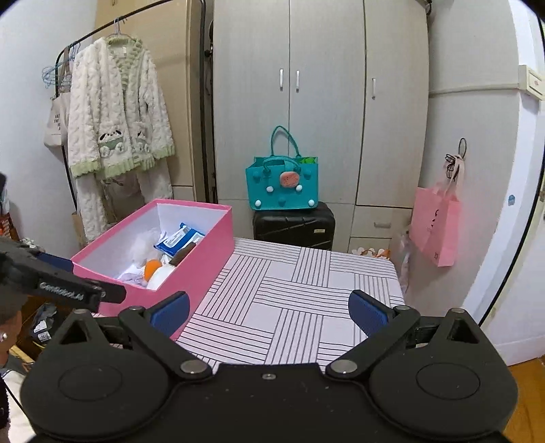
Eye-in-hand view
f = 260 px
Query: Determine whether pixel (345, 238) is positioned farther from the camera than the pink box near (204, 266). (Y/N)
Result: Y
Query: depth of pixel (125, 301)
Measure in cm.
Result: 30.6 cm
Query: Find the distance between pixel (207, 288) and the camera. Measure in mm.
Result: 440 mm
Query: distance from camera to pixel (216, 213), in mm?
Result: 526 mm
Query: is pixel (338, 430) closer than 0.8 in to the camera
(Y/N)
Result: N
